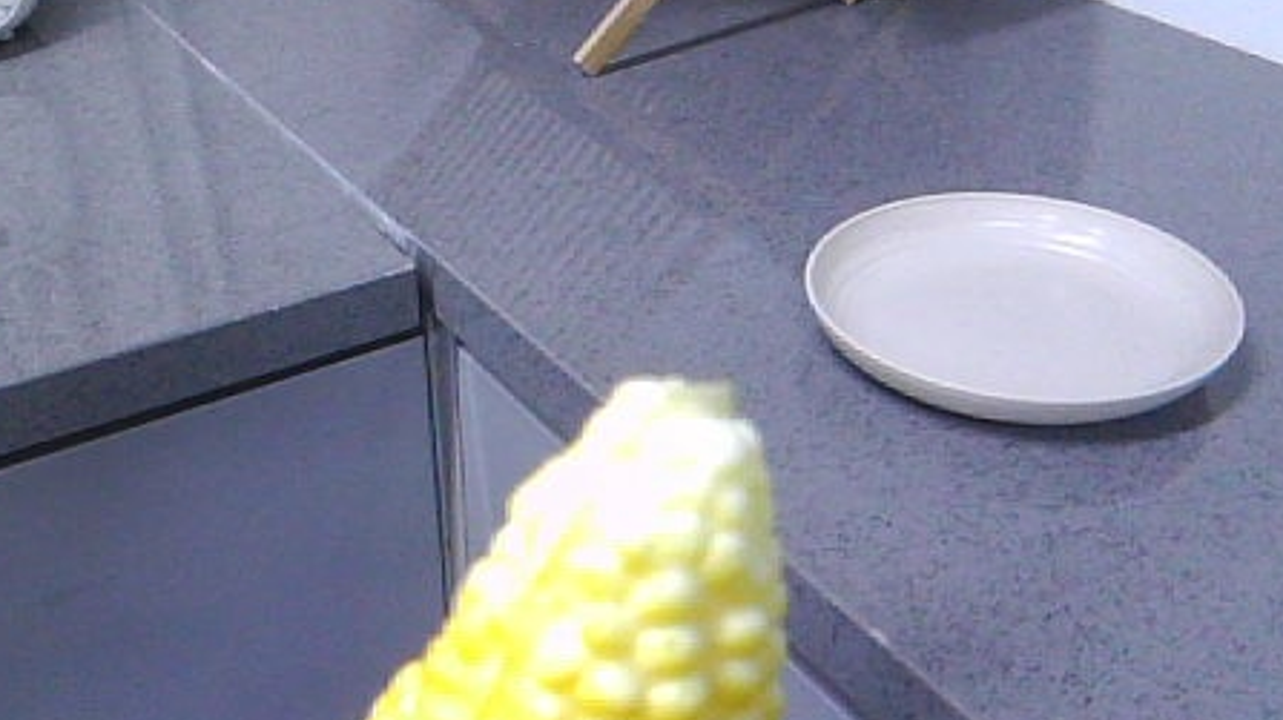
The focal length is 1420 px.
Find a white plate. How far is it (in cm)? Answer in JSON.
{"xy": [994, 305], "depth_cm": 74.4}
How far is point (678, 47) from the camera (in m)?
1.048
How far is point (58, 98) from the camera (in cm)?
100.6
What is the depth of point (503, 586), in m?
0.096
